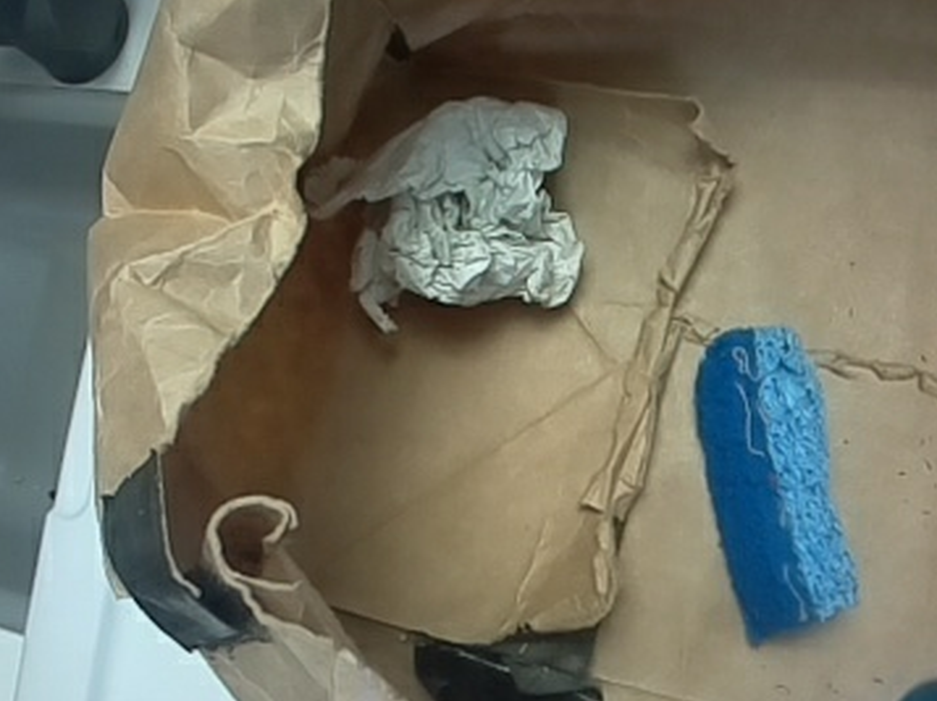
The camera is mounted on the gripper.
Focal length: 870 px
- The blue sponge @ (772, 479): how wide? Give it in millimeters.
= 30
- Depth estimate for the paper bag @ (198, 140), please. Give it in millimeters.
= 135
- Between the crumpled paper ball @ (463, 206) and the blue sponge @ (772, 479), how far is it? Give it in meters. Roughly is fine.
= 0.10
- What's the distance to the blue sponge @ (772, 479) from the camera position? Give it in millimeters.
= 190
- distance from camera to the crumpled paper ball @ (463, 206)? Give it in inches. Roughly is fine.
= 8
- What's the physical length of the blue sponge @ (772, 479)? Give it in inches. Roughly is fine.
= 3
